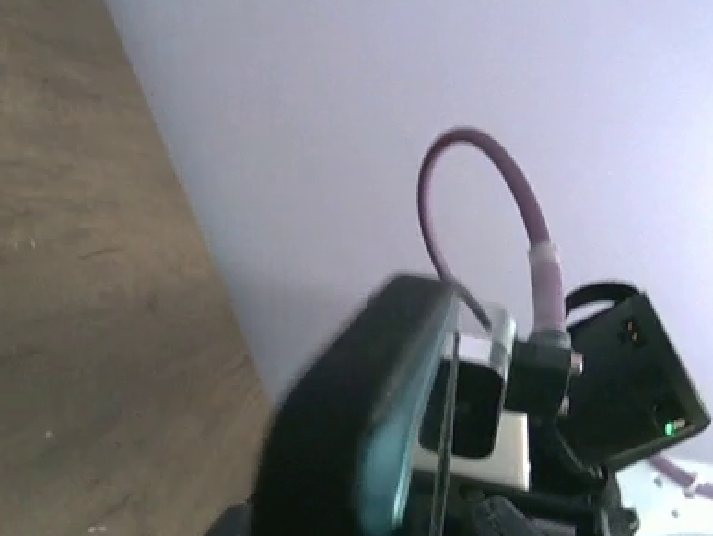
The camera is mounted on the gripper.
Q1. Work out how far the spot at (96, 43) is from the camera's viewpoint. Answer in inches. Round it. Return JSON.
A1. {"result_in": 28}

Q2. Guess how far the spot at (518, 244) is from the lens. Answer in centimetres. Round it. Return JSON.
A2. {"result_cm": 78}

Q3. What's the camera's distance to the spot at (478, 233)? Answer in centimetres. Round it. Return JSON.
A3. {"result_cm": 78}

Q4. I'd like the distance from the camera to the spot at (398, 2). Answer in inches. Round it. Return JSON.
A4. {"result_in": 31}

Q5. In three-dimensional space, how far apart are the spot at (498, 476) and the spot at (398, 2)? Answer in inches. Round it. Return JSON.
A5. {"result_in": 26}

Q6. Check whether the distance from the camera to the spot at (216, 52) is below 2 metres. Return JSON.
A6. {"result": true}

